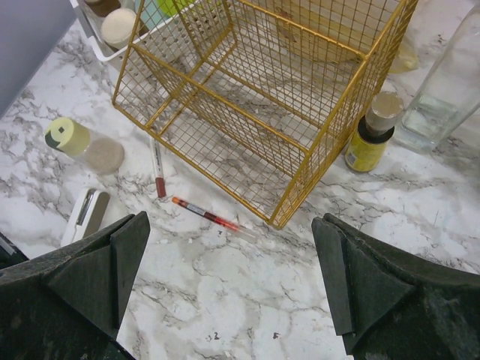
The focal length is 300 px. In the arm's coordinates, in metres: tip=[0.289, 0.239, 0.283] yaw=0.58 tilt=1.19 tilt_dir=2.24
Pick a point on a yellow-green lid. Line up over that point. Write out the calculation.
Yellow-green lid: pixel (67, 136)
Spot straight below the gripper: (281, 255)
Offset right in the image ≈ -0.268 m
Offset up in the image ≈ 0.154 m
Image right, in the arm's axes = (cos(yaw), sin(yaw)) = (cos(0.58), sin(0.58)) = (0.836, 0.548)
Image up, in the arm's axes = (-sin(yaw), cos(yaw)) = (-0.548, 0.836)
Move = offset right × image right + offset up × image up = -0.268 × (0.836, 0.548) + 0.154 × (-0.548, 0.836) = (-0.308, -0.018) m
Goal = tip + move = (0.289, 0.239) + (-0.308, -0.018) = (-0.019, 0.221) m
Length of the move = √((-0.308)² + (-0.018)²) = 0.309 m
Lined up already (within 0.02 m)? 0.309 ≥ 0.02, so no
